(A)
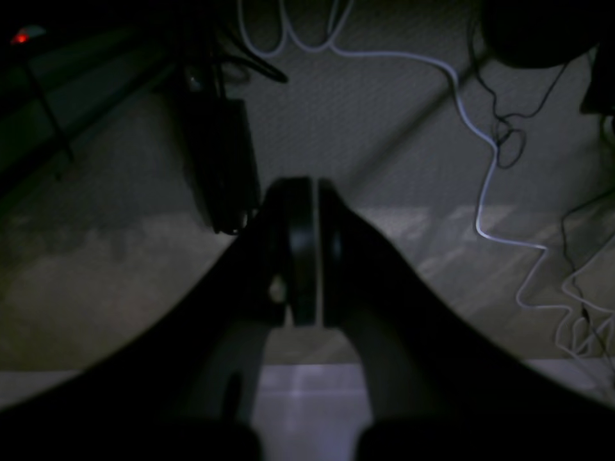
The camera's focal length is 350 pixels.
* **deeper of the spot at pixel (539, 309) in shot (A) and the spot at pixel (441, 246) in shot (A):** The spot at pixel (539, 309) in shot (A).
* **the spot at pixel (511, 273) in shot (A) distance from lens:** 83.1 cm.
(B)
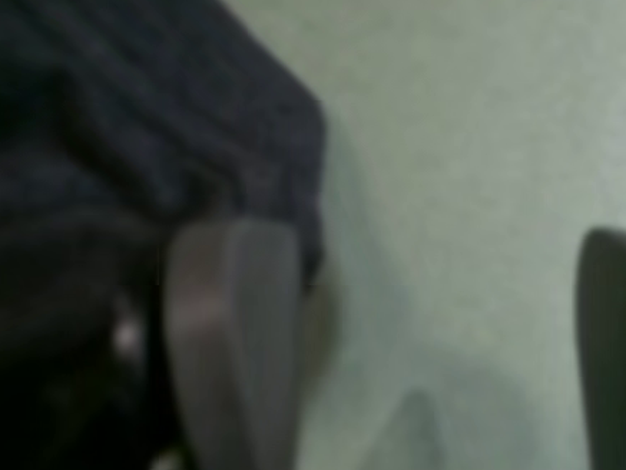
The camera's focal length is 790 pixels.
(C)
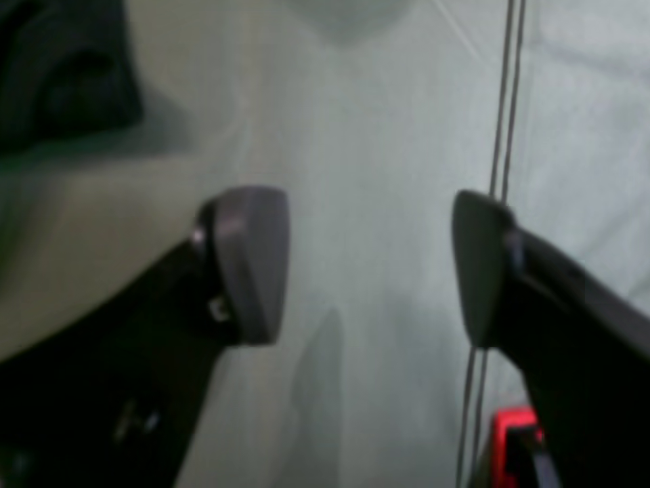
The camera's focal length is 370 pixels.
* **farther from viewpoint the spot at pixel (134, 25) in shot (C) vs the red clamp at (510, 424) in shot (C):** The red clamp at (510, 424) in shot (C).
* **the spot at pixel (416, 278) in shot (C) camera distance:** 19.5 cm.
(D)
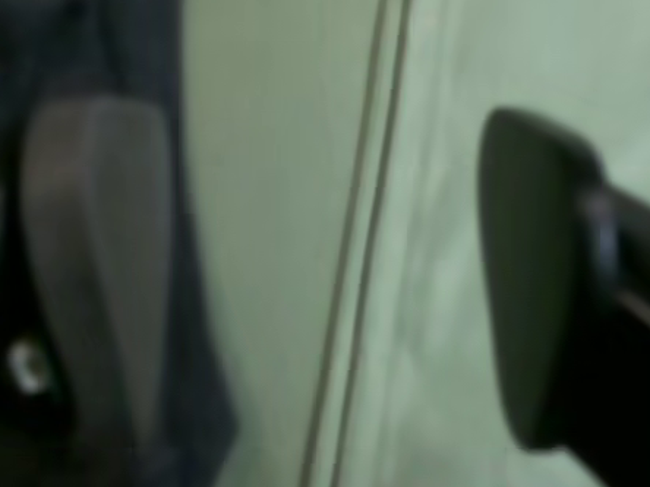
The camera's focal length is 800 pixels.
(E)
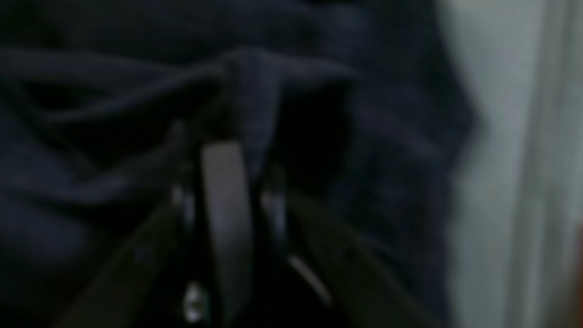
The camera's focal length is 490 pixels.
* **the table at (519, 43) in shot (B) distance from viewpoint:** 15.9 cm.
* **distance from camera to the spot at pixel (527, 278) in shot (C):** 7.1 cm.
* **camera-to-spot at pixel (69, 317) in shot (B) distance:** 13.5 cm.
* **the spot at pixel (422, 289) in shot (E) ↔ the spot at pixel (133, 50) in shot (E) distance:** 10.1 cm.
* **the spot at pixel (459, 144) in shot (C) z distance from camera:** 19.4 cm.
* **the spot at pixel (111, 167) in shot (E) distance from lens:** 13.0 cm.
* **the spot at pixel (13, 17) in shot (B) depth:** 13.4 cm.
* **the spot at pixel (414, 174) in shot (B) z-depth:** 15.7 cm.
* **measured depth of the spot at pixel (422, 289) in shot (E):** 12.7 cm.
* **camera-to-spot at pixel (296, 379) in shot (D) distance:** 21.3 cm.
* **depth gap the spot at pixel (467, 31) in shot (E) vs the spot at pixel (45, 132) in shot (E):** 4.2 cm.
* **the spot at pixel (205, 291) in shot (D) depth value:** 21.3 cm.
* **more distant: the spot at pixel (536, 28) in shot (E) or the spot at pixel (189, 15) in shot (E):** The spot at pixel (536, 28) in shot (E).
